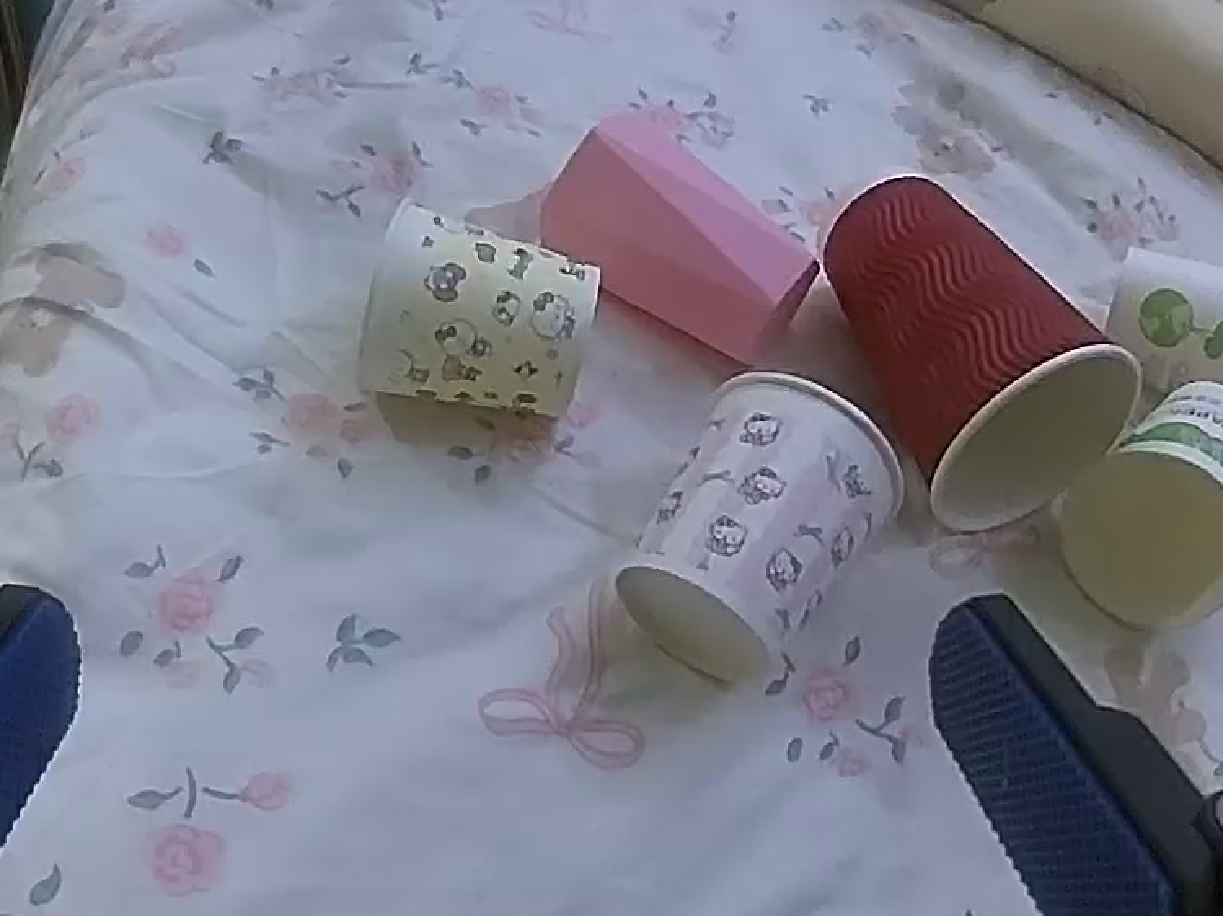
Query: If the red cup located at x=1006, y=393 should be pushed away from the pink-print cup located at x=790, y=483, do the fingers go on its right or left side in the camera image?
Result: Left
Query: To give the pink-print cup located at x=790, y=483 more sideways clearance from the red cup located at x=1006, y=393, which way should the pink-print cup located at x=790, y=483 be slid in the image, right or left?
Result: Left
